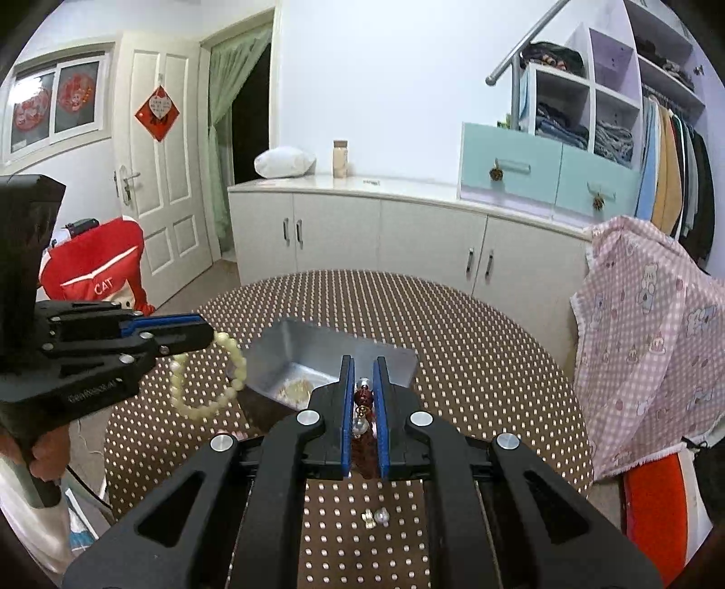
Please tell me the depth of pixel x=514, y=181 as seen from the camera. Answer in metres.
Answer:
About 0.813 metres from the camera.
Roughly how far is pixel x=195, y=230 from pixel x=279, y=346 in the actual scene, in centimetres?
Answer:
The distance is about 212.0 centimetres.
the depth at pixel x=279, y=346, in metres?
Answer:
Approximately 0.275 metres.
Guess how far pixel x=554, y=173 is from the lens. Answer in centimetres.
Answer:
The depth is 73.5 centimetres.
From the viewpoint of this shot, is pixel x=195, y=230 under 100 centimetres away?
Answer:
no
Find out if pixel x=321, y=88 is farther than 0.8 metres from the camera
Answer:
yes
